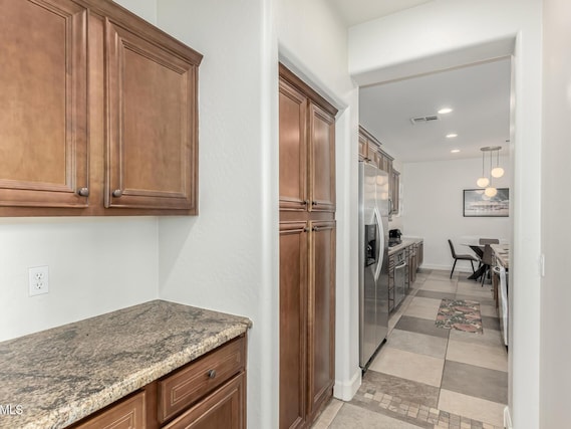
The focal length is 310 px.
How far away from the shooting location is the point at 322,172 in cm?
225

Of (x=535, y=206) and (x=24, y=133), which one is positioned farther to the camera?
(x=535, y=206)

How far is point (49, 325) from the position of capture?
1.29m

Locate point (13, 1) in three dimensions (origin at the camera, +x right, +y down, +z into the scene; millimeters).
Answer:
(-866, -677, 966)

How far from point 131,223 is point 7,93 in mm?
815

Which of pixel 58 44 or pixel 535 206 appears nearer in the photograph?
pixel 58 44

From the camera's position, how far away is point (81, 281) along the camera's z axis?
141 centimetres

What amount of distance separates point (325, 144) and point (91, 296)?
5.69ft

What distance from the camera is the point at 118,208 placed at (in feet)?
4.12

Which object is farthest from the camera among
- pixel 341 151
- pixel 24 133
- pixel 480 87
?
pixel 480 87

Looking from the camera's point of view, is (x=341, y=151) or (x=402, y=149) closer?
(x=341, y=151)

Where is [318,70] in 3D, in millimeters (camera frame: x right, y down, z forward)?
(202, -887, 1954)

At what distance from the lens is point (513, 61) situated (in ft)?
6.67

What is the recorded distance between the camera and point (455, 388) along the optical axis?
2627 mm

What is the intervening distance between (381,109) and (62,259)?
378cm

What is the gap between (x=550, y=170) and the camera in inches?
64.8

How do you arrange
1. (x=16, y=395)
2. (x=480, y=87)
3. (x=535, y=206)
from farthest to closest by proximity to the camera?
(x=480, y=87) → (x=535, y=206) → (x=16, y=395)

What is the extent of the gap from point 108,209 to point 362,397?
7.58 ft

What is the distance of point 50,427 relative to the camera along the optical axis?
74 centimetres

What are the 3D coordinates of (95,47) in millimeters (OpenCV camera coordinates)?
(-724, -636, 1171)

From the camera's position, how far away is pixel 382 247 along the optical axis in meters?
3.07

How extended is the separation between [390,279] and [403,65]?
102 inches

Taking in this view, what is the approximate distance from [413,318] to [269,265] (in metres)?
3.53
